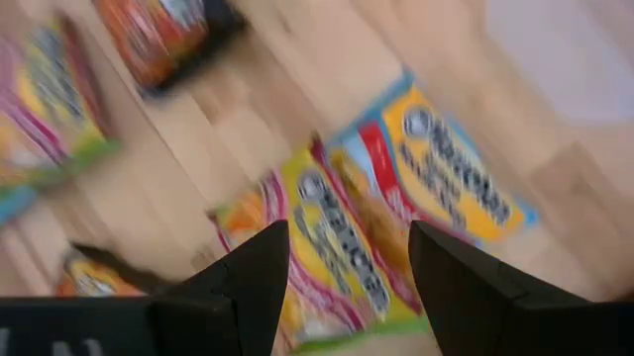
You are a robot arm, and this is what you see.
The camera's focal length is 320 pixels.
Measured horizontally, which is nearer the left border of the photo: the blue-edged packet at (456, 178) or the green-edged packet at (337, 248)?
The green-edged packet
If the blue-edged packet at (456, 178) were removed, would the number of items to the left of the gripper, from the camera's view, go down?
No
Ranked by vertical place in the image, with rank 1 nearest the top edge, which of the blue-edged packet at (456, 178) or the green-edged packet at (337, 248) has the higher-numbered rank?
The green-edged packet
